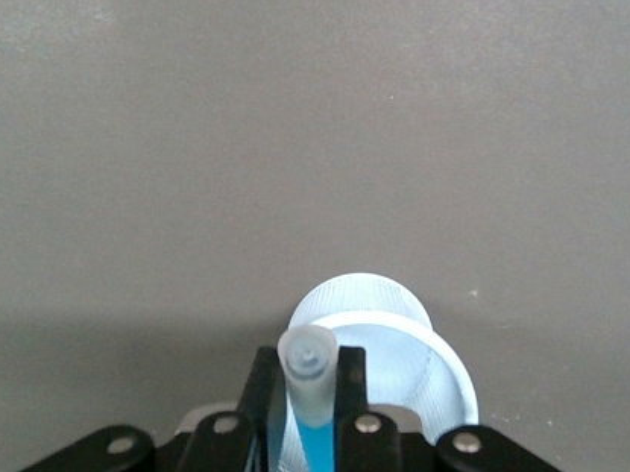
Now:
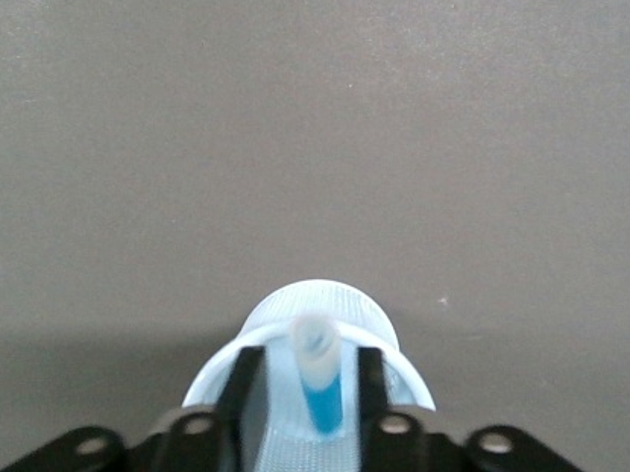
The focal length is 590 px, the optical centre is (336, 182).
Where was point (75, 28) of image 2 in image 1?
[143, 43]
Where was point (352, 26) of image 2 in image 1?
[394, 43]
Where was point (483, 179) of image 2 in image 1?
[512, 183]
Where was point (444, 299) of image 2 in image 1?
[475, 292]
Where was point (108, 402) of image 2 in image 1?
[172, 381]
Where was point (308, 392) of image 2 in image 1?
hidden
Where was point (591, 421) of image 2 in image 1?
[608, 404]
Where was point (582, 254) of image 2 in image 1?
[602, 252]
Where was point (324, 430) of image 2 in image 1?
hidden
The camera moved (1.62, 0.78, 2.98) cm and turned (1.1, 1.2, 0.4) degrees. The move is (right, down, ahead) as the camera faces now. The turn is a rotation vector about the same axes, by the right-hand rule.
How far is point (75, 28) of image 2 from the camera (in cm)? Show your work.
Match in image 1: (143, 43)
Lens distortion: small
Corrected for the turn = (143, 43) rotated by (-1.1, -1.2, -0.4) degrees = (129, 55)
Parallax in x = 129 - 75 = 54 px
Pixels from centre = 129 - 336 = -207 px
Depth = (focal length * move right - pixels from centre * move ahead) / parallax = (590 * 1.62 - (-207) * 2.98) / 54 = (955.8 - (-616.86)) / 54 = 1572.66 / 54 = 29.1 cm
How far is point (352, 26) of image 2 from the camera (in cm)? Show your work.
Match in image 1: (394, 43)
Lens distortion: small
Corrected for the turn = (394, 43) rotated by (-1.1, -1.2, -0.4) degrees = (380, 55)
Parallax in y = 55 - 26 = 29 px
Pixels from centre = 55 - 182 = -127 px
Depth = (focal length * move down - pixels from centre * move ahead) / parallax = (590 * 0.78 - (-127) * 2.98) / 29 = (460.2 - (-378.46)) / 29 = 838.66 / 29 = 28.9 cm
